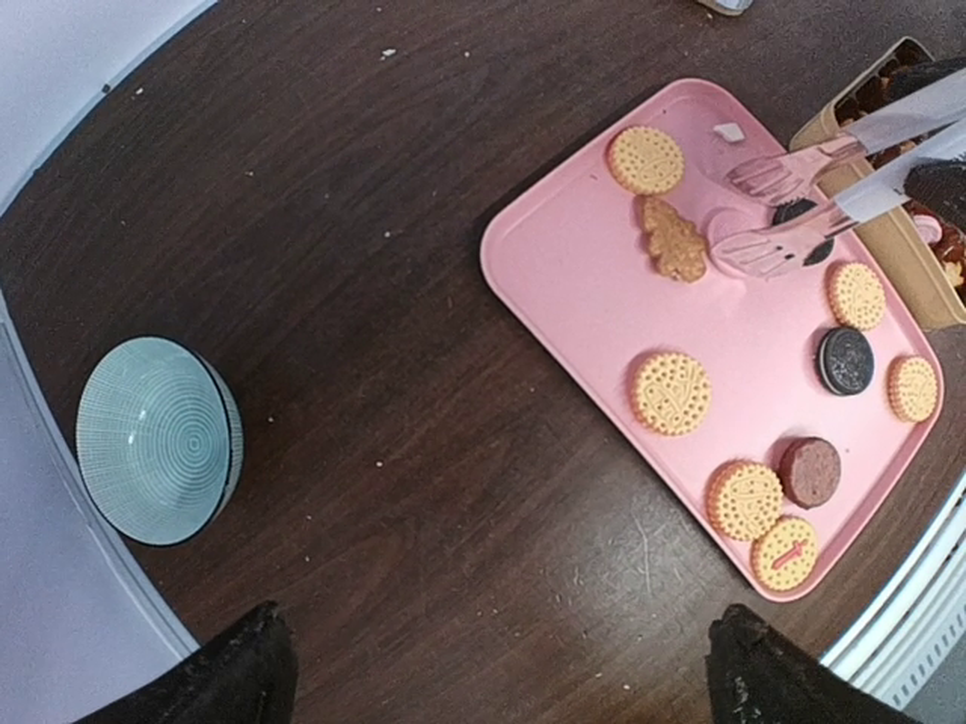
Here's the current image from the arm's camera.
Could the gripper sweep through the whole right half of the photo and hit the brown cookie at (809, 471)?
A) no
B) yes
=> B
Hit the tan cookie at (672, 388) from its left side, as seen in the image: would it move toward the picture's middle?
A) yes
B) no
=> B
